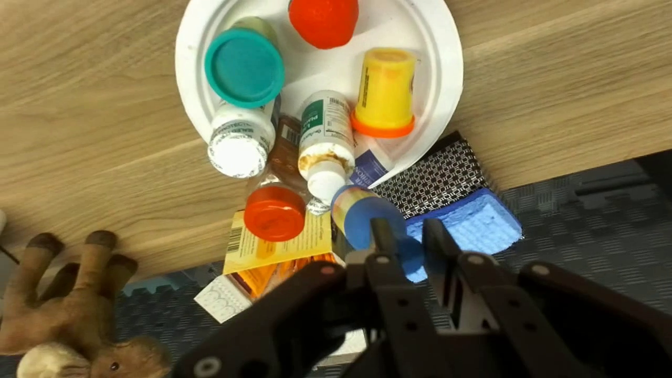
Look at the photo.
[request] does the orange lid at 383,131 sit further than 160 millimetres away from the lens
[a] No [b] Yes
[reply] b
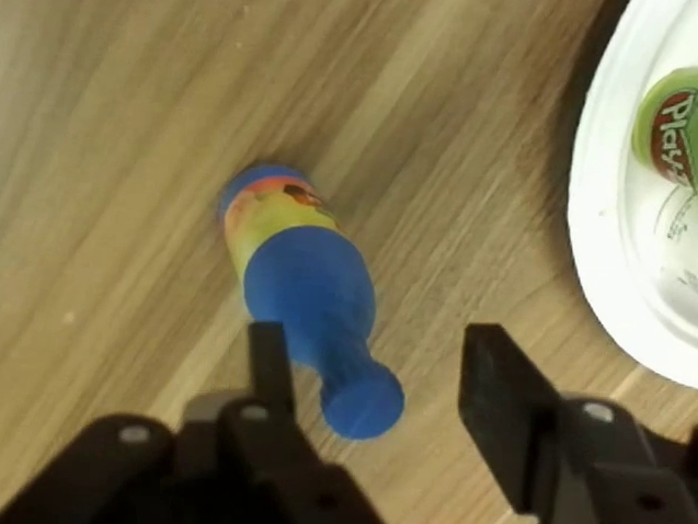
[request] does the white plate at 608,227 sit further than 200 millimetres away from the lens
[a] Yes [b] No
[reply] a
